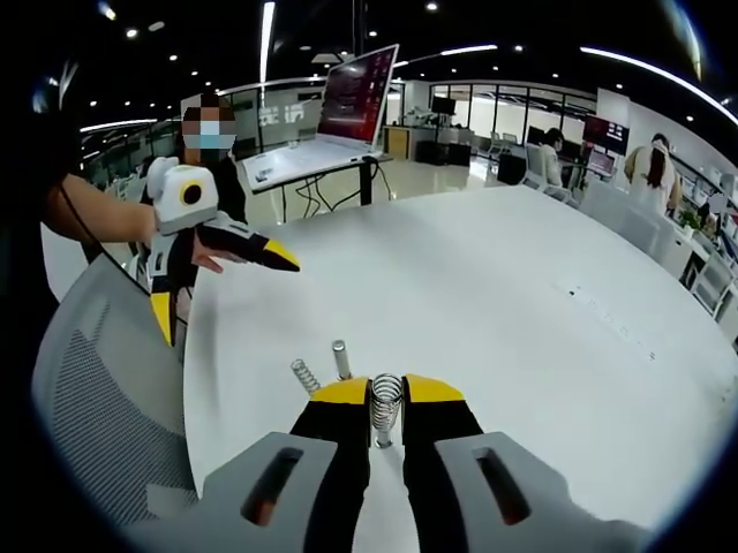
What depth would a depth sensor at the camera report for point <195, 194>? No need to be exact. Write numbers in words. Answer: nineteen centimetres
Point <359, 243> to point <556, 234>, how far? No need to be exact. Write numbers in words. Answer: fifty-two centimetres
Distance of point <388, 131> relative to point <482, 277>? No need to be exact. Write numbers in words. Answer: five hundred eight centimetres
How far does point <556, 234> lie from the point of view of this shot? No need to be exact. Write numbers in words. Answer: fifty-two centimetres
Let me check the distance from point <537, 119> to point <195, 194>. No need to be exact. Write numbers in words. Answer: six hundred twenty-four centimetres
